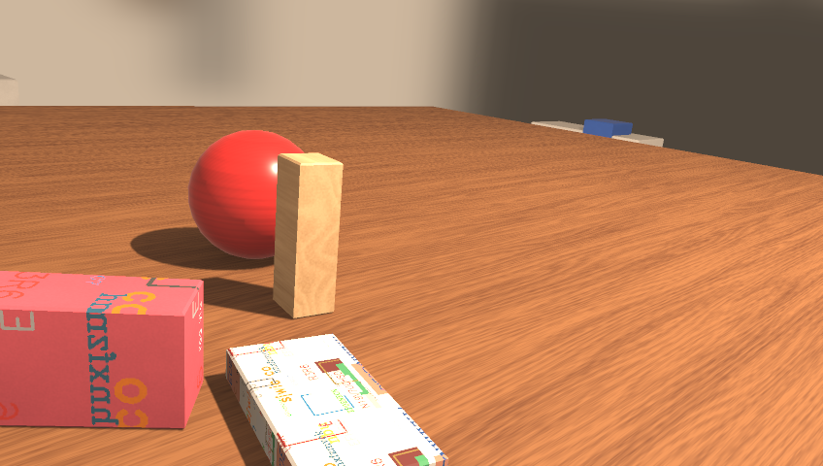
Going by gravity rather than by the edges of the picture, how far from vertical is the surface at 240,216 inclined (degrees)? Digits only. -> 3
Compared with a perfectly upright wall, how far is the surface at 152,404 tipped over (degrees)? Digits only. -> 0
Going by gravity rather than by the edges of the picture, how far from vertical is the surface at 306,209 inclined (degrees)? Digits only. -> 0
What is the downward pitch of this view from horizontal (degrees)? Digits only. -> 16
